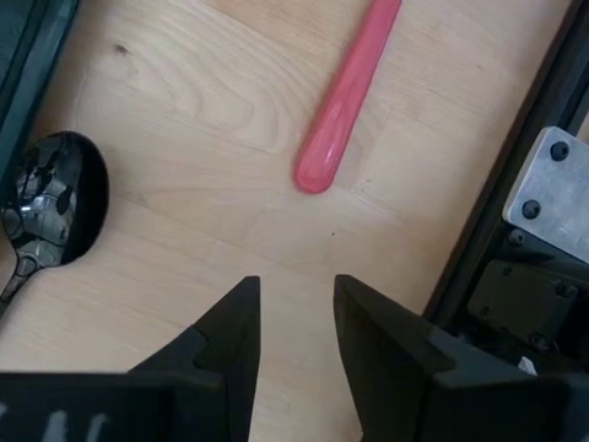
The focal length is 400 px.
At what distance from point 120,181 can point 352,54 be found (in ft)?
0.380

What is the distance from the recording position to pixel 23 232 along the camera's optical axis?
0.494 ft

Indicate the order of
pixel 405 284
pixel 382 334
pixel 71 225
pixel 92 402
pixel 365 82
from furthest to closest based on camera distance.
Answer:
pixel 405 284 → pixel 365 82 → pixel 71 225 → pixel 382 334 → pixel 92 402

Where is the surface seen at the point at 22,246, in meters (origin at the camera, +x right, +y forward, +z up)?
(-0.112, 0.152, -0.010)

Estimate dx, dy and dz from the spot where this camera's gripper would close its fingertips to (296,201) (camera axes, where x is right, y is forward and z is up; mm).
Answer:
(1, 77, 27)

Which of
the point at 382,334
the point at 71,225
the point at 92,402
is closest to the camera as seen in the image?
the point at 92,402

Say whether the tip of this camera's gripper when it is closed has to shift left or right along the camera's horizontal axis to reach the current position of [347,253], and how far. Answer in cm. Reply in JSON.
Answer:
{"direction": "right", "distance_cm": 2.6}

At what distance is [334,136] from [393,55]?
0.048 metres

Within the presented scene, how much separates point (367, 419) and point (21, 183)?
15.1 centimetres

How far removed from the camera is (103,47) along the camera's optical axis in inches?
6.22

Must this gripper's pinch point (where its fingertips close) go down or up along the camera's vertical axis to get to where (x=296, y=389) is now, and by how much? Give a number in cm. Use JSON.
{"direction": "down", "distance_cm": 6.6}

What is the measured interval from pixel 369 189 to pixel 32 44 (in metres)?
0.157

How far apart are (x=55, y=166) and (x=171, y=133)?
0.049 meters

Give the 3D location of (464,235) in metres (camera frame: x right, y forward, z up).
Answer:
(0.084, 0.207, -0.007)

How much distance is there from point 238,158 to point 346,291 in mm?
101

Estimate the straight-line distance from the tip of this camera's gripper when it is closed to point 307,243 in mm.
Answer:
81

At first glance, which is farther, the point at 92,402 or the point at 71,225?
the point at 71,225

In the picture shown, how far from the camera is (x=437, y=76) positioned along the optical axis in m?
0.193

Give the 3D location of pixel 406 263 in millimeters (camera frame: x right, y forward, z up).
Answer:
(55, 204, -21)

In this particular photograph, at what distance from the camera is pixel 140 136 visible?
6.55 inches

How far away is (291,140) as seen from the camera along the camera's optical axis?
18.2 centimetres

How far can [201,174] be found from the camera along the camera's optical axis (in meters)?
0.174

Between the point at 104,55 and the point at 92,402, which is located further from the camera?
the point at 104,55

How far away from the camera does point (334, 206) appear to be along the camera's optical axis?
191 mm

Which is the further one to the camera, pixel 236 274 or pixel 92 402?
pixel 236 274

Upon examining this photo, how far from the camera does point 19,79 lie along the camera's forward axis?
14.7cm

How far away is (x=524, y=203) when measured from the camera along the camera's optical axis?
19.0cm
